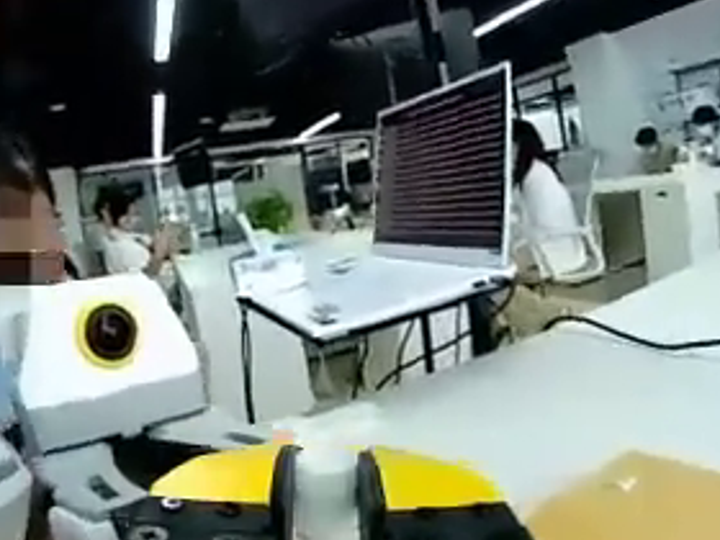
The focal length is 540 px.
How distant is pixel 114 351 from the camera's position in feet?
0.580

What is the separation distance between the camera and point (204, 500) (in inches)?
3.43

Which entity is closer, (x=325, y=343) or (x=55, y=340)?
(x=55, y=340)

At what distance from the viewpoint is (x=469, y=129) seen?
0.701m

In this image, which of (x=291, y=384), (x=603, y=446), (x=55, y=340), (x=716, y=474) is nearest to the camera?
(x=55, y=340)

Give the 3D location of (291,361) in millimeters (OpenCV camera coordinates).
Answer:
(-319, 437, 2553)

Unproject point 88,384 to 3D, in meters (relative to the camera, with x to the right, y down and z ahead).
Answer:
(-0.090, 0.041, 0.165)

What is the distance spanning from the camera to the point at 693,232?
10.262 feet

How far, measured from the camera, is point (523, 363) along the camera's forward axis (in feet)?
2.204

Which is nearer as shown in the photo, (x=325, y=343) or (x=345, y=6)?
(x=325, y=343)

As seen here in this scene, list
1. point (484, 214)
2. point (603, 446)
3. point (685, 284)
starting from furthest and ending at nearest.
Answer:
1. point (685, 284)
2. point (484, 214)
3. point (603, 446)

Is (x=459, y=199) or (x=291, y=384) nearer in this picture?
(x=459, y=199)

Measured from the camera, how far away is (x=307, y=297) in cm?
71.7

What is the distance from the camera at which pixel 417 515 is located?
0.086m

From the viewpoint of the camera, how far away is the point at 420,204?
2.659 ft

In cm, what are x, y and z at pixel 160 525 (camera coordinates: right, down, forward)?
(-3.1, 4.3, 7.8)

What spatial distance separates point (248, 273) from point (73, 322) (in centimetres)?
60.7

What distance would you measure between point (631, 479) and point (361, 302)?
0.390 m

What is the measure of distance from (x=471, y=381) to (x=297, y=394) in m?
2.016

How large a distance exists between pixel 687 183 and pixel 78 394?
3.791m

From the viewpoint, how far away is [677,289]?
83.1 cm

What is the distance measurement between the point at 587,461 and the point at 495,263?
297 mm

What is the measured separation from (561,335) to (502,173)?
266 millimetres
